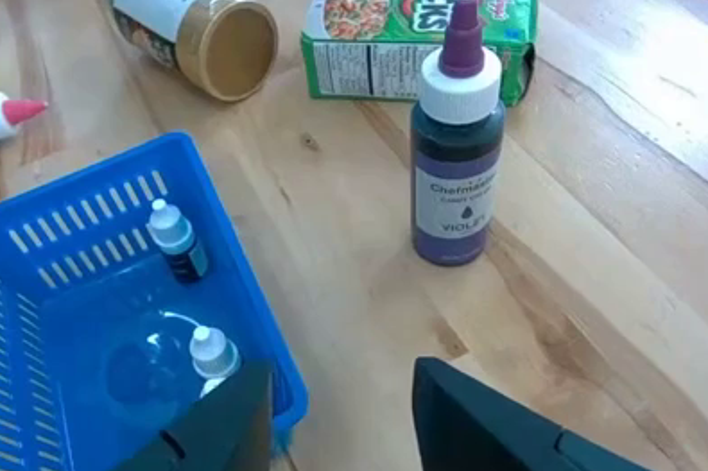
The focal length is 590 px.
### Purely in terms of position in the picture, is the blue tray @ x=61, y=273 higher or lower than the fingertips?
Higher.

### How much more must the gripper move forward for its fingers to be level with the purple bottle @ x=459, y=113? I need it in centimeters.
11.4 centimeters.

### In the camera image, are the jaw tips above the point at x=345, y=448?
Yes.

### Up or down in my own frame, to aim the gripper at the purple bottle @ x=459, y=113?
Up.

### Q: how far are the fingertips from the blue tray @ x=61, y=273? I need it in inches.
8.6 inches.

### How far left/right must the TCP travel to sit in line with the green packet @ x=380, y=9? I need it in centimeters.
3.4 centimeters right.

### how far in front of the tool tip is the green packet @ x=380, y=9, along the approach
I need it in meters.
0.258 meters.

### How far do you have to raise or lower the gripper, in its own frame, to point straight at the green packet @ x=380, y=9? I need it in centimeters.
8.7 centimeters up.

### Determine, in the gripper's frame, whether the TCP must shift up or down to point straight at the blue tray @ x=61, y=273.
Down.

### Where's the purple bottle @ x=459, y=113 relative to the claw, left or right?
Right.

